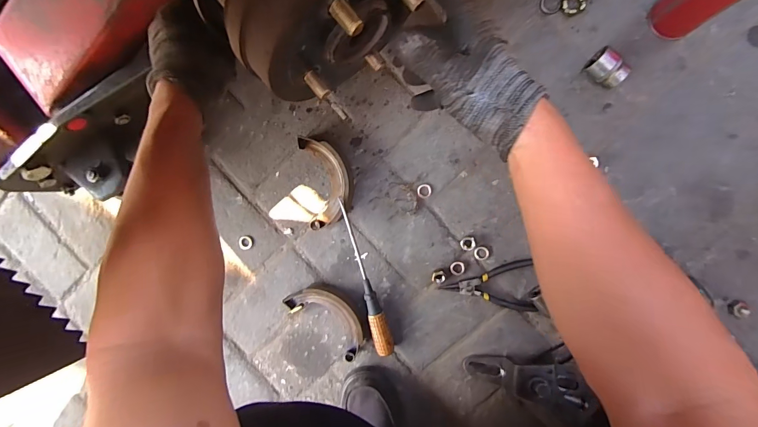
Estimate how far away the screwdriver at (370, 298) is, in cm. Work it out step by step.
Opposite edges: (341, 199), (386, 356)
Actual size across the line of sight ≈ 25.3 cm
Apparent size = √((386 − 341)² + (356 − 199)²) = 163 px
Focal length ≈ 360 px
Distance from the camera = focal length × actual size ÷ apparent size = 360 × 25.3 ÷ 163 = 55.9 cm
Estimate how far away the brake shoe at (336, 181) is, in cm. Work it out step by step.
Opposite edges: (306, 137), (327, 225)
Actual size across the line of sight ≈ 13.6 cm
Apparent size = √((327 − 306)² + (225 − 137)²) = 90 px
Distance from the camera = focal length × actual size ÷ apparent size = 360 × 13.6 ÷ 90 = 54.4 cm
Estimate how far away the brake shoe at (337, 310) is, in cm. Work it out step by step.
Opposite edges: (291, 293), (360, 350)
Actual size across the line of sight ≈ 14.1 cm
Apparent size = √((360 − 291)² + (350 − 293)²) = 89 px
Distance from the camera = focal length × actual size ÷ apparent size = 360 × 14.1 ÷ 89 = 57.0 cm
